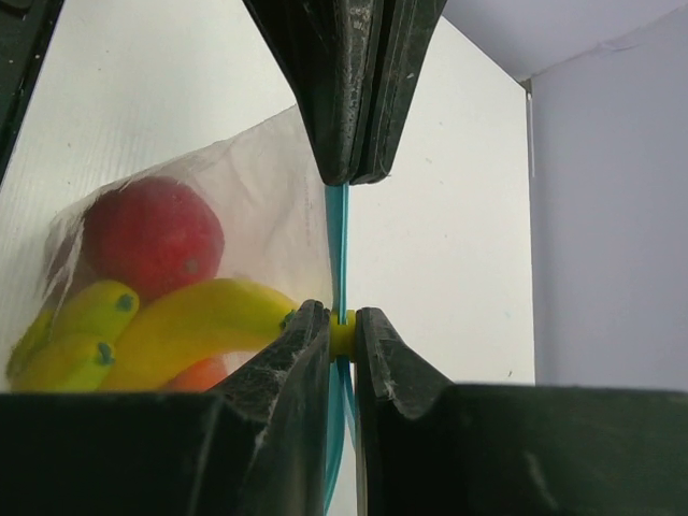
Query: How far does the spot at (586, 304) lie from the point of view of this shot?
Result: 71.8 cm
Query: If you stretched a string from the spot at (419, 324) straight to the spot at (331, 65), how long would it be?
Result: 47.3 cm
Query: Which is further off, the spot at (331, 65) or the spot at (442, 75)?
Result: the spot at (442, 75)
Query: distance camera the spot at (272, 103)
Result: 47.2 cm
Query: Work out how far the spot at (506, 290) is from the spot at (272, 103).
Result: 44.4 cm
